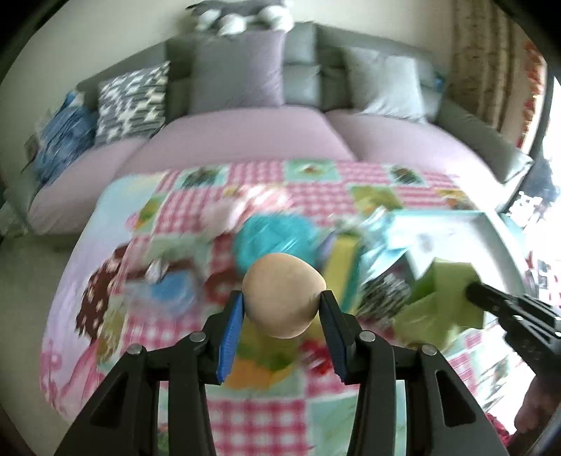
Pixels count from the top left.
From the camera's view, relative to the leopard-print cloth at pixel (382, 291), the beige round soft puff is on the left.
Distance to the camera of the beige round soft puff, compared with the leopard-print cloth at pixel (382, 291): closer.
